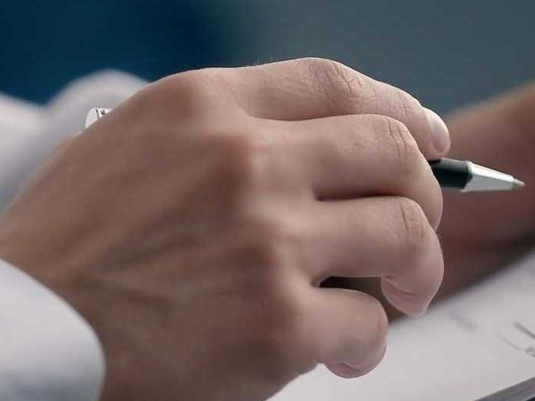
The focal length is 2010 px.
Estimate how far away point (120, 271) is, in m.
0.544
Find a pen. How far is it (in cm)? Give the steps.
Pixel: (440, 170)
Edge pixels: (84, 115), (519, 187)
Apparent size = √((519 - 84)² + (187 - 115)²) = 441 px
True size ≈ 13.3 cm
Depth = focal length × true size / apparent size = 2010 × 13.3 / 441 = 60.6 cm
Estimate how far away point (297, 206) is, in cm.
55.5
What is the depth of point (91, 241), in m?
0.554
